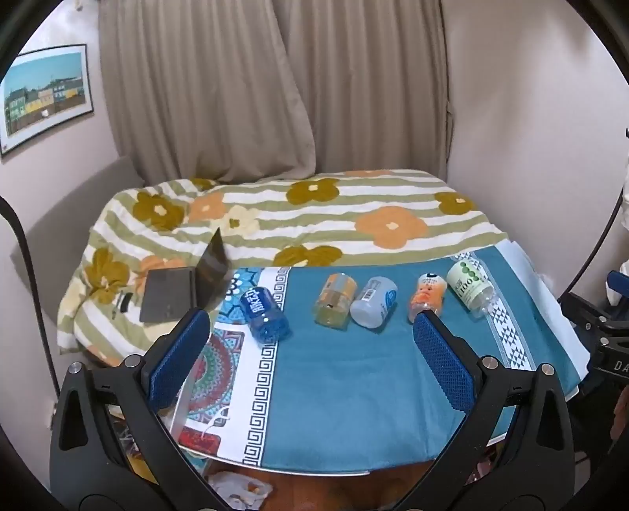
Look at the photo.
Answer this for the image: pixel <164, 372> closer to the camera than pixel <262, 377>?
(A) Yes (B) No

(A)

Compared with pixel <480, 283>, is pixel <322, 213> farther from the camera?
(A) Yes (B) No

(A)

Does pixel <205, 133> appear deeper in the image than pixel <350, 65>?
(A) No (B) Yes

(B)

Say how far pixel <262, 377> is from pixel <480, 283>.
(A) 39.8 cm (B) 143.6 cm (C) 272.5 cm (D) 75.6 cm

(A)

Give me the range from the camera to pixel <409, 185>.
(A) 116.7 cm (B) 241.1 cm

(A)

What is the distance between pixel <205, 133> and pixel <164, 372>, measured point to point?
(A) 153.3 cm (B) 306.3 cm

(A)

